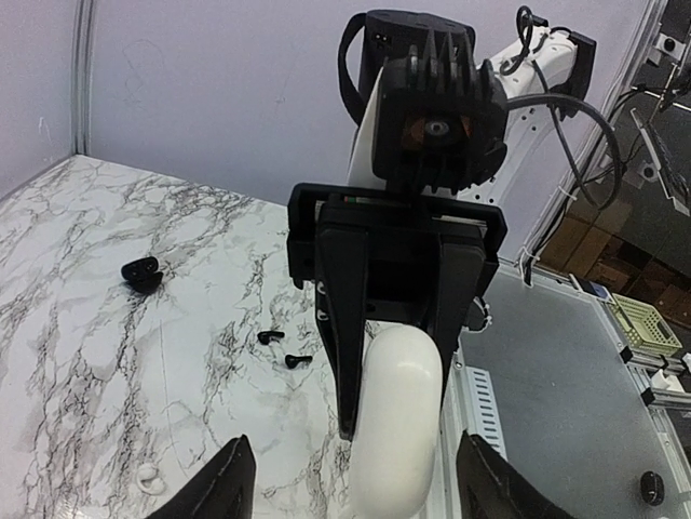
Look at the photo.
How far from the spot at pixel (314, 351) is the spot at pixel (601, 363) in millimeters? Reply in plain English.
About 536 millimeters, straight-line.
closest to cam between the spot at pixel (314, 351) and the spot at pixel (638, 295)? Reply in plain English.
The spot at pixel (314, 351), it seems.
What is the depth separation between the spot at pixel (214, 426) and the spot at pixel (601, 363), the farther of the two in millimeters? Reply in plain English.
Around 254 millimeters, I think.
